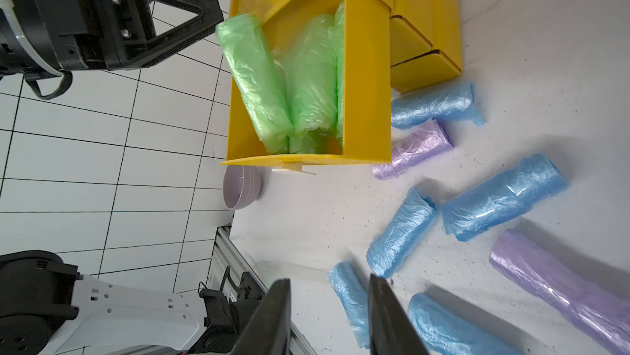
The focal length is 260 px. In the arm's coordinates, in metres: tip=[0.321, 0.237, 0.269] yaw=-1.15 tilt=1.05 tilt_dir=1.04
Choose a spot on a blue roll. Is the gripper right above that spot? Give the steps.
Blue roll: pixel (350, 298)
Spot straight below the gripper: (500, 259)
Error right in the image ~ -0.189 m
Error up in the image ~ -0.058 m
Image right, in the arm's axes = (cos(yaw), sin(yaw)) = (cos(-1.15), sin(-1.15)) = (0.408, -0.913)
Image up, in the arm's axes = (-sin(yaw), cos(yaw)) = (0.913, 0.408)
Move = error right * image right + error up * image up = -0.189 * (0.408, -0.913) + (-0.058) * (0.913, 0.408) = (-0.130, 0.149) m
Goal = tip + move = (0.321, 0.237) + (-0.130, 0.149) = (0.191, 0.386) m
Distance to move = sqrt((-0.130)**2 + 0.149**2) = 0.198 m
Lined up (within 0.02 m)? 0.198 >= 0.02, so no
